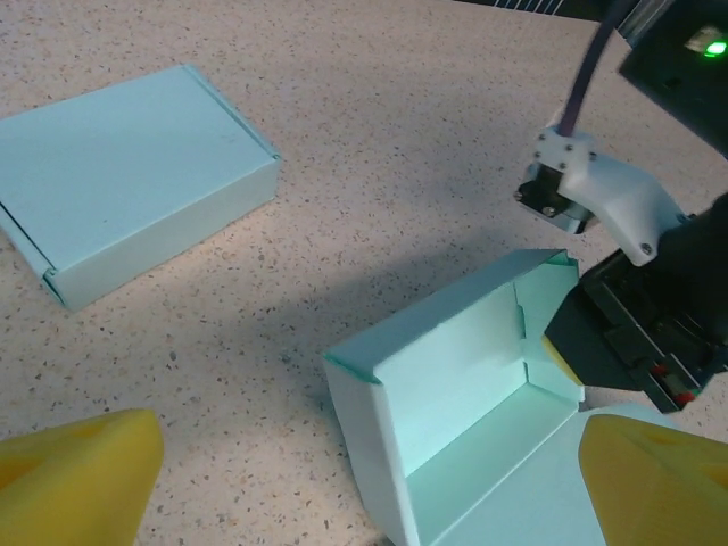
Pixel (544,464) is 2.5 centimeters above the countertop.
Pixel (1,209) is 4.1 centimeters above the countertop.
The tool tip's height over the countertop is 17.0 centimeters.
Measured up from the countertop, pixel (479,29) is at 0.0 centimeters.
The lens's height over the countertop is 26.2 centimeters.
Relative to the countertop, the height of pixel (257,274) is 0.0 centimeters.
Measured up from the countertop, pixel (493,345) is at 3.4 centimeters.
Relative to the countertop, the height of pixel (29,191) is 4.2 centimeters.
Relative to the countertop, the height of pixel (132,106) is 4.2 centimeters.
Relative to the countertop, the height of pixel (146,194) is 4.2 centimeters.
